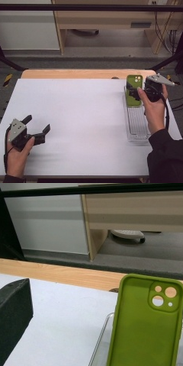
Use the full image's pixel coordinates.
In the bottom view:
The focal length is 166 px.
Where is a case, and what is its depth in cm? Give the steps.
Pixel: (147, 332)
Opposite edges: (113, 318), (181, 328)
Span in pixels = sqrt((181 - 113)^2 + (328 - 318)^2) = 69 px
Physical span ≈ 7.7 cm
Depth = focal length * physical span / span in pixels = 166 * 7.7 / 69 = 18.5 cm
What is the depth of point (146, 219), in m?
1.25
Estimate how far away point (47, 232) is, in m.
1.59
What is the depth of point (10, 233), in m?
1.46
